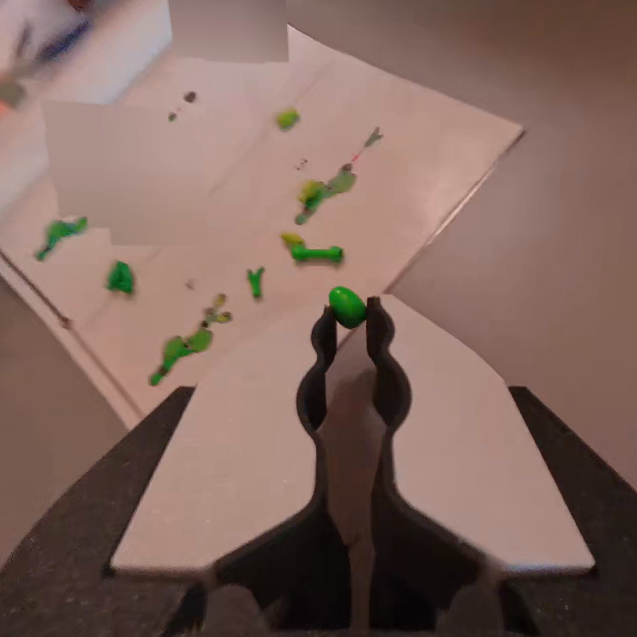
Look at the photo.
Comparing pixel (112, 524) with pixel (238, 206), the object at greater depth is pixel (238, 206).
From the look of it, pixel (609, 327) is 131 mm from the camera.
Seen from the camera, pixel (20, 442) lies at a depth of 194 mm.
The distance from the camera to pixel (411, 388) is 92 mm.
From where the picture was taken, pixel (537, 81) is about 176 mm away.
Pixel (191, 349) appears at a camera distance of 183 mm.
The estimated distance from pixel (537, 81) to pixel (112, 524) is 195 mm.
